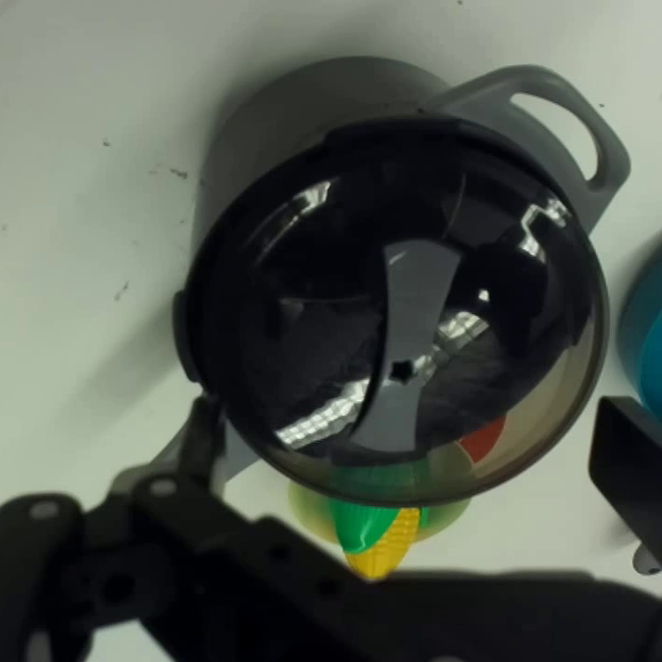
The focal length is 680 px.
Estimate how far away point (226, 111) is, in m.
0.24
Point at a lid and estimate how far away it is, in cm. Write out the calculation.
Pixel: (395, 284)
Edges: (238, 432), (562, 203)
Apparent span = √((562 - 238)² + (432 - 203)²) = 397 px
Real span ≈ 10.0 cm
Depth = focal length × real span / apparent span = 680 × 10.0 / 397 = 17.1 cm
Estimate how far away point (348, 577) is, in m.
0.09
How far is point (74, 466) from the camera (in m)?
0.34
